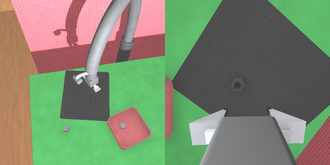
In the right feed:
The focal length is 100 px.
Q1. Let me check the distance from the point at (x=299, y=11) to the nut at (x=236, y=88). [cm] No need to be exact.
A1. around 19 cm

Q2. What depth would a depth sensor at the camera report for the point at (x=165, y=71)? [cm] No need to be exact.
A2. around 23 cm

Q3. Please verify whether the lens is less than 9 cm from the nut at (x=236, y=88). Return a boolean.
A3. false

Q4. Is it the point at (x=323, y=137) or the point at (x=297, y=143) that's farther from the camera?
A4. the point at (x=323, y=137)

